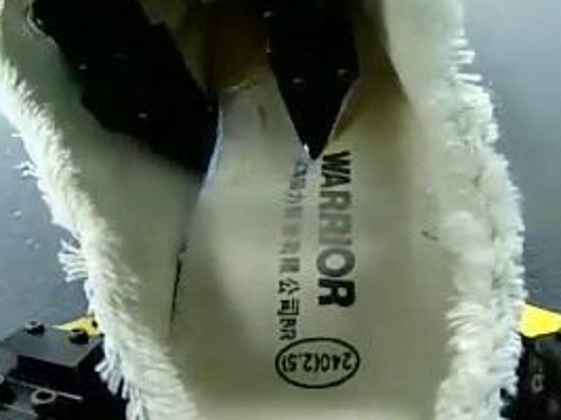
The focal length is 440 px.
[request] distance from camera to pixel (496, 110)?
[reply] I'd estimate 15.5 cm.
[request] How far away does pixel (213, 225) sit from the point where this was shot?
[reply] About 11.6 cm from the camera.
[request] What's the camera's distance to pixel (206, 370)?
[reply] 8.9 cm, roughly.
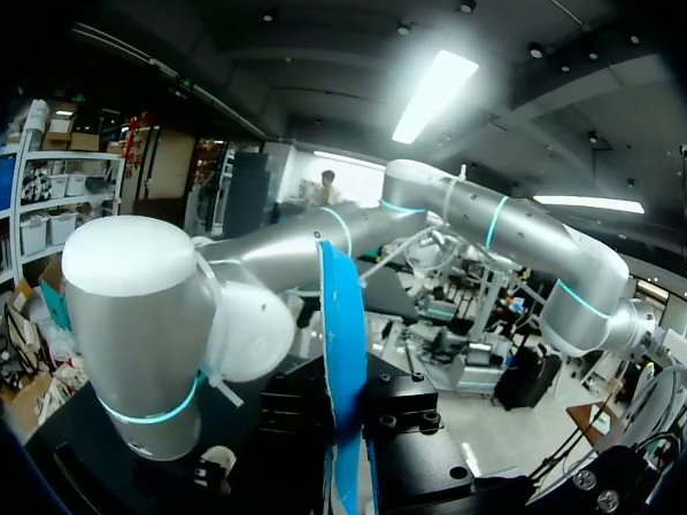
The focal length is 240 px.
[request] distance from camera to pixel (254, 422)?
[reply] I'd estimate 42.9 cm.
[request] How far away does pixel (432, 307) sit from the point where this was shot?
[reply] About 298.6 cm from the camera.
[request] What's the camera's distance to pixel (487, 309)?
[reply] 181.5 cm, roughly.
